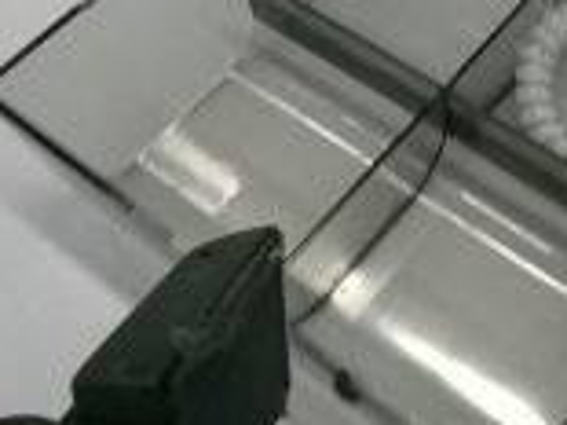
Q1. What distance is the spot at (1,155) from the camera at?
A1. Roughly 21.3cm from the viewpoint.

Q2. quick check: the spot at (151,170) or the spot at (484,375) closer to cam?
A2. The spot at (484,375), by the look of it.

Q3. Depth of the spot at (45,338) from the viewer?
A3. The spot at (45,338) sits about 18.7cm away.

